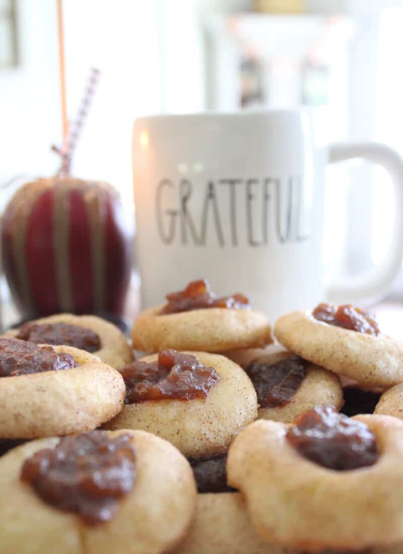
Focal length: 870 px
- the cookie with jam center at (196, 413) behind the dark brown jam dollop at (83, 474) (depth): 54 mm
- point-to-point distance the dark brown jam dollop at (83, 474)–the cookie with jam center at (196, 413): 62 mm
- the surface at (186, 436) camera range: 274 mm
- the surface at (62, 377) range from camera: 258 mm
